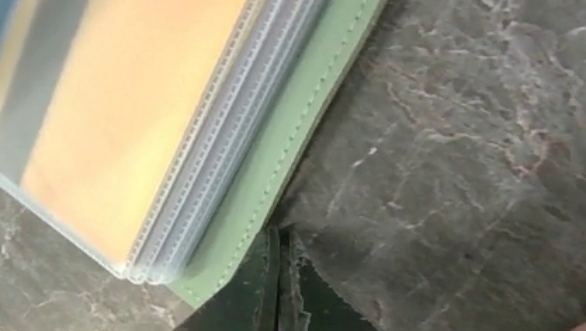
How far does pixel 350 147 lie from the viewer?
14.5 cm

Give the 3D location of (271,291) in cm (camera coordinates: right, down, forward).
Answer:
(-0.4, 2.1, 10.3)

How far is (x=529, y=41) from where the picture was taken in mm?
131

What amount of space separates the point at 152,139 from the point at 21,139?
37mm

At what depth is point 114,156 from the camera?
136 mm

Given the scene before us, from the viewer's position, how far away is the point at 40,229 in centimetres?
17.1

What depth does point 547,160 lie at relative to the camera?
0.135m

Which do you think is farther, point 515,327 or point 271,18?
point 515,327

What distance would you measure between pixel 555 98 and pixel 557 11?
0.060 feet

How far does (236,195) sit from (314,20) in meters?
0.044

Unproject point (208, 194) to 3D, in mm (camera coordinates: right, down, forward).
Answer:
(-19, 7, 139)

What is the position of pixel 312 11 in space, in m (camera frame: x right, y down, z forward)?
(0.004, -0.033, 0.130)

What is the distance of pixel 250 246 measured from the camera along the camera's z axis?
132 mm

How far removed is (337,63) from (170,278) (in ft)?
0.212

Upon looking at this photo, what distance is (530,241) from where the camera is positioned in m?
0.140

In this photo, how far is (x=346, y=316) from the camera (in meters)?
0.091

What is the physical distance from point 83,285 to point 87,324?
0.012 metres

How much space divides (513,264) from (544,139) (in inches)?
1.18

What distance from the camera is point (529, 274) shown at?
0.141 m
